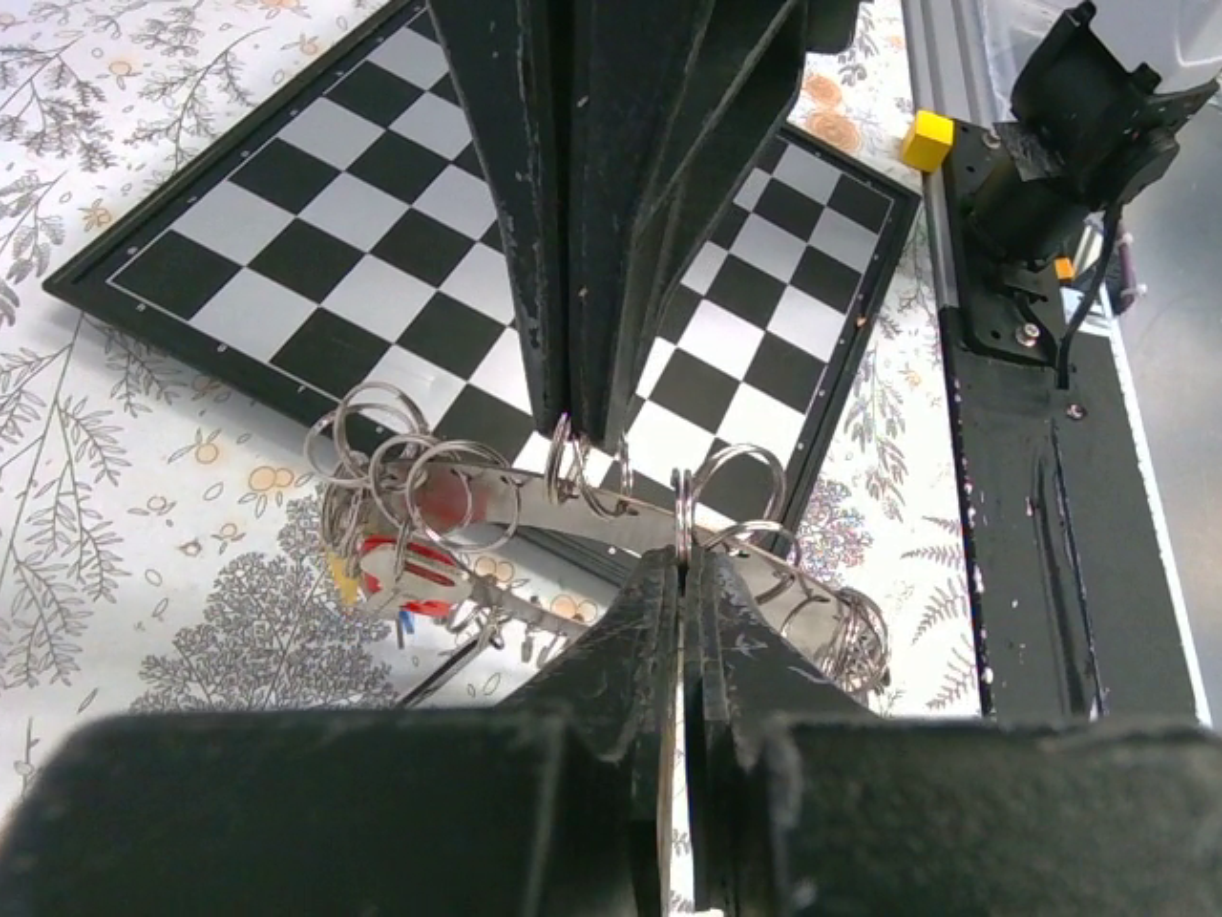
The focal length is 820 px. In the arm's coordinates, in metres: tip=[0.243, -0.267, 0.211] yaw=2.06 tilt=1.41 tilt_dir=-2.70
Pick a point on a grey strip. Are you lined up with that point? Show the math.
Grey strip: pixel (522, 501)
Spot straight below the gripper: (559, 768)
Error right in the picture ≈ -0.032 m
Error up in the picture ≈ 0.021 m
Picture right, in the arm's axes = (cos(yaw), sin(yaw)) = (cos(2.06), sin(2.06)) = (-0.470, 0.883)
Picture up, in the arm's axes = (-sin(yaw), cos(yaw)) = (-0.883, -0.470)
Move = error right × picture right + error up × picture up = -0.032 × (-0.470, 0.883) + 0.021 × (-0.883, -0.470) = (-0.004, -0.038) m
Goal = tip + move = (0.243, -0.267) + (-0.004, -0.038) = (0.239, -0.305) m
Length of the move = √((-0.004)² + (-0.038)²) = 0.038 m
Lined up (within 0.02 m)? 0.038 ≥ 0.02, so no
